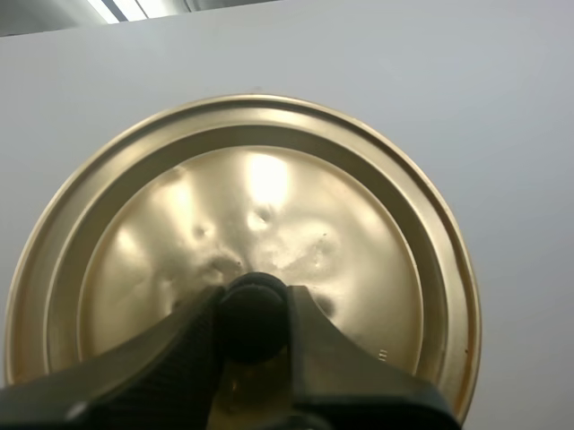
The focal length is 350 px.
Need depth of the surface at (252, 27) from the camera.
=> 340 millimetres
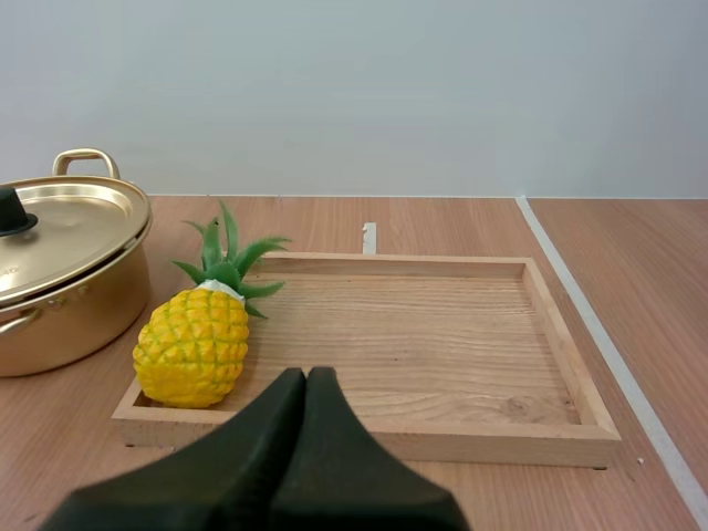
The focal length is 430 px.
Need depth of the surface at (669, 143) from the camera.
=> 429 millimetres
